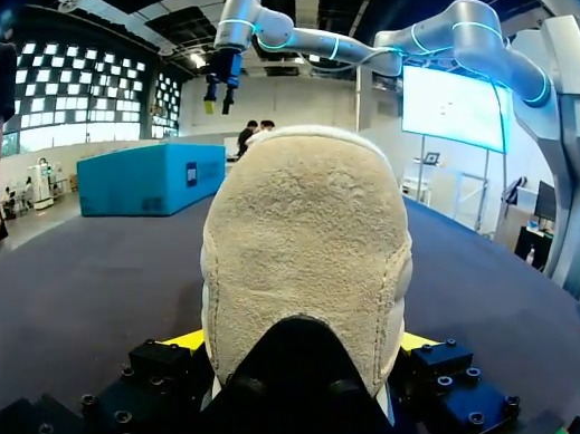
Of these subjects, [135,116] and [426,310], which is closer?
[426,310]

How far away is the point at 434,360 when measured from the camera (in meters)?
0.059

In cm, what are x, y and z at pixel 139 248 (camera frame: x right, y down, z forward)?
(-20.2, 3.6, 26.7)

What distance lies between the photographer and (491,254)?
277mm

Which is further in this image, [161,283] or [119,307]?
[161,283]

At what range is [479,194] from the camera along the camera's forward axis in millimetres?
2544

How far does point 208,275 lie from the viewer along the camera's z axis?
72mm

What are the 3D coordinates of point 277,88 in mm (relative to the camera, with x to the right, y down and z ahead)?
(-388, -3706, 6081)

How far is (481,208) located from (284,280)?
3.395m

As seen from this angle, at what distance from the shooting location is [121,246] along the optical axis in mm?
270

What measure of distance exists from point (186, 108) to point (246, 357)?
7719 millimetres

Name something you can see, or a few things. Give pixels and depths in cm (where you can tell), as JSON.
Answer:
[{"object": "teal shoebox", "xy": [149, 179], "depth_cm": 39.5}, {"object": "beige shoe", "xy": [304, 248], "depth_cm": 6.7}, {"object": "dark tabletop", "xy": [82, 291]}]

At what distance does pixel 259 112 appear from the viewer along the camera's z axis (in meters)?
6.257

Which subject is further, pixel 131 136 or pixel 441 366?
pixel 131 136

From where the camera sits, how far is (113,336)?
117 millimetres

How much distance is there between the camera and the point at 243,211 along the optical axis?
0.070 metres

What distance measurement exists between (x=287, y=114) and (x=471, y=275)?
673.8 cm

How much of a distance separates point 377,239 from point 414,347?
53mm
